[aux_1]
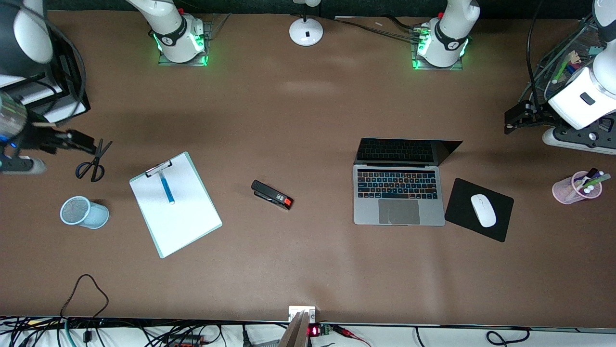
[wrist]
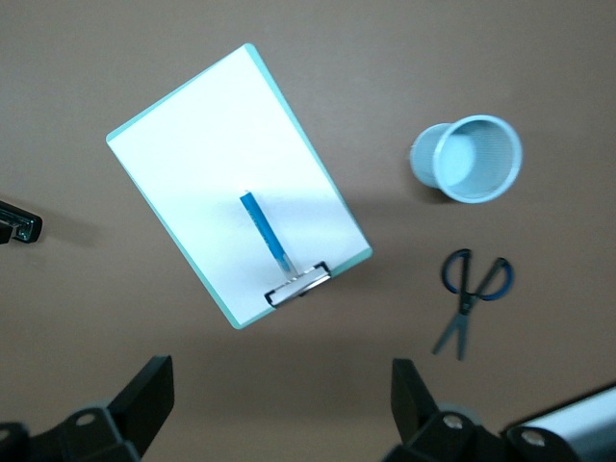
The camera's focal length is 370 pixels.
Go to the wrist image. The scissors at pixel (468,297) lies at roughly 513 millimeters from the camera.
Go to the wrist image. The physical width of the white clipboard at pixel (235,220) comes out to 220 millimeters.
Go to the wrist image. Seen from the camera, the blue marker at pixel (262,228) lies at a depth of 481 millimeters.
